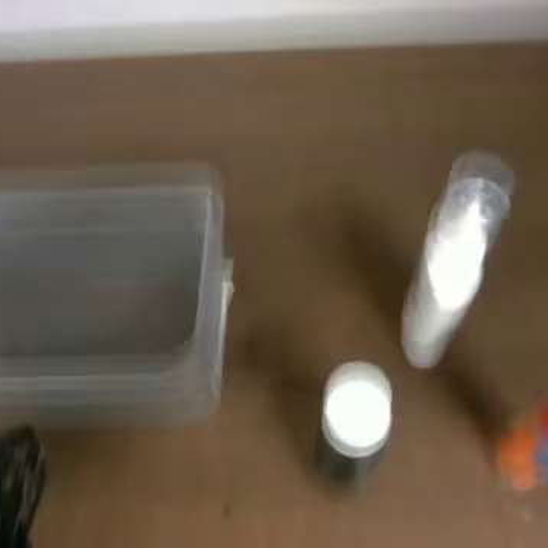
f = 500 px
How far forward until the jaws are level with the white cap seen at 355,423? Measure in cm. 9.1 cm
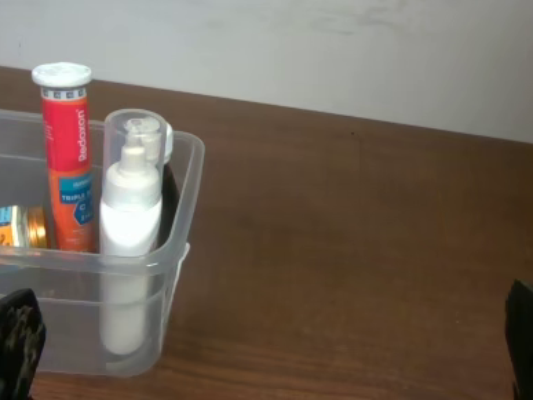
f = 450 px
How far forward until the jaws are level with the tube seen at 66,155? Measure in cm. 18.6 cm
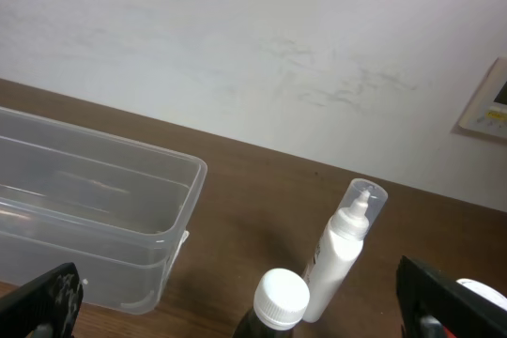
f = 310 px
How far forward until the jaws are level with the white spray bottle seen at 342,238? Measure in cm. 12.6 cm
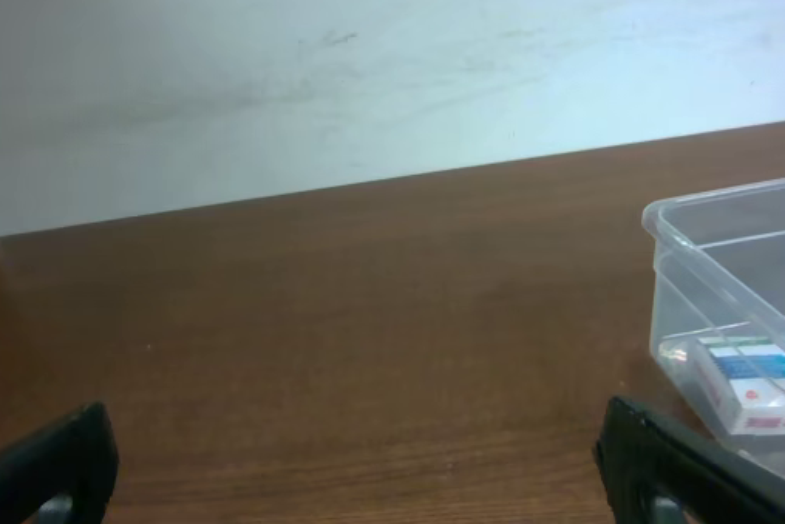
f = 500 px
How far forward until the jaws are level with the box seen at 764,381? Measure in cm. 11.4 cm
